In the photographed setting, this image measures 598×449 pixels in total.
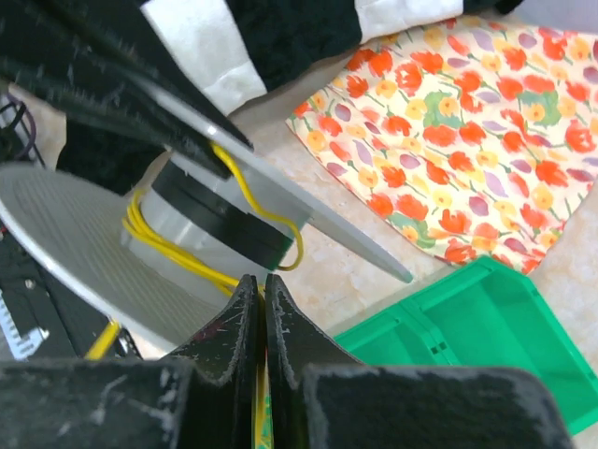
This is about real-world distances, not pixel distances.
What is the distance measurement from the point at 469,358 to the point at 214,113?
0.453 m

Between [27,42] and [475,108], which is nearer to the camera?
[27,42]

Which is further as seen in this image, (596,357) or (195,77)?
(596,357)

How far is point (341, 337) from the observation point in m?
0.448

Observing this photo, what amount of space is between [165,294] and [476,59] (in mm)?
569

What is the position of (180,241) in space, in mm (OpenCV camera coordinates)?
(-52, 8, 176)

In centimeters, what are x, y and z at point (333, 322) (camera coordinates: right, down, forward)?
(4.0, 11.7, 48.6)

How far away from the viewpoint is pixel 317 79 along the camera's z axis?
582mm

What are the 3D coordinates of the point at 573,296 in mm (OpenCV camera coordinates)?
(331, 87, 503)

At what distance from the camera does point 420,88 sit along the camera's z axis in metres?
0.562

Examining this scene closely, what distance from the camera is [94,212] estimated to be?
0.191m

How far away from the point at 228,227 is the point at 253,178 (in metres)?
0.037

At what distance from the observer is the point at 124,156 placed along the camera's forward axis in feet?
1.456

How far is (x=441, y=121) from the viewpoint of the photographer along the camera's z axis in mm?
557

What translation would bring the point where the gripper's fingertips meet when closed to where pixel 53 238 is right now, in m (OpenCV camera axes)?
(-0.076, -0.017, -0.009)

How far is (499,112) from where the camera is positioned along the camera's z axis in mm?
557

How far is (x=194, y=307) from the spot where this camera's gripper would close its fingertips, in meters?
0.036

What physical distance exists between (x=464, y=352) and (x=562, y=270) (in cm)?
16.3

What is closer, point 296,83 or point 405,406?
point 405,406

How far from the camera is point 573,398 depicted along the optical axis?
0.414 meters

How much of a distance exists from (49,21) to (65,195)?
11.2cm

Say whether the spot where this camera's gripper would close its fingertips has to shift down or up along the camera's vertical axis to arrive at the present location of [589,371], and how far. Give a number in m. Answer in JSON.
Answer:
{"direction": "down", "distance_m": 0.121}

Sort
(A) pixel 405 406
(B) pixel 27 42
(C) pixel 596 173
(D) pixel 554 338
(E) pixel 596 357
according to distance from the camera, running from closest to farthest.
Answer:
(A) pixel 405 406 < (B) pixel 27 42 < (D) pixel 554 338 < (E) pixel 596 357 < (C) pixel 596 173

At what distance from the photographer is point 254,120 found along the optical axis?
563mm

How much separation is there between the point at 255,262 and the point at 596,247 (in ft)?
1.679

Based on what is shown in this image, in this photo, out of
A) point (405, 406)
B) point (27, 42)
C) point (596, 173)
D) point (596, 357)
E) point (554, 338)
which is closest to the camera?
point (405, 406)

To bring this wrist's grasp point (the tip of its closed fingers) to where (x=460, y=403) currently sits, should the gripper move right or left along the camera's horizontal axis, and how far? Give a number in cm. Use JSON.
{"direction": "right", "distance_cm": 2.5}
